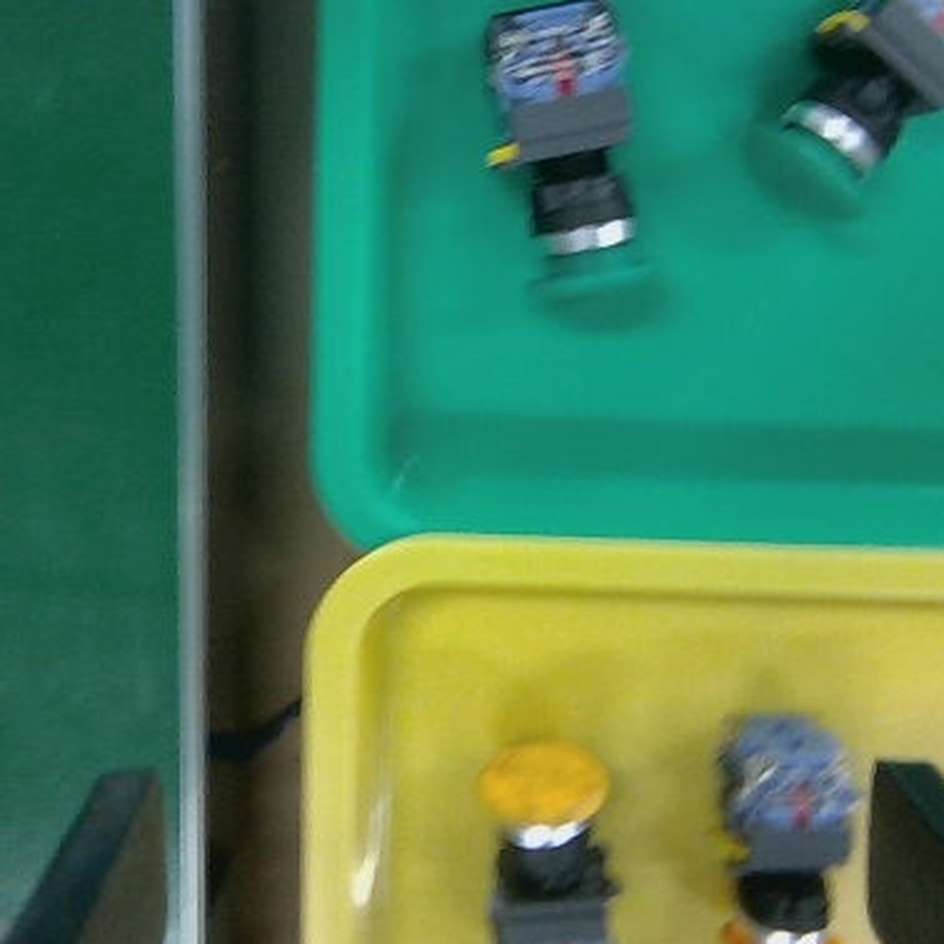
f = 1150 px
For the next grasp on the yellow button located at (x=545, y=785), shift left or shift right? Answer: Right
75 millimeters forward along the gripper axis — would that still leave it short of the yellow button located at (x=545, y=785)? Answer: Yes
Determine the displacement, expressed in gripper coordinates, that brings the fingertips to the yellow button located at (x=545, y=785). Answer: Right 23 millimeters, down 82 millimeters, forward 180 millimeters
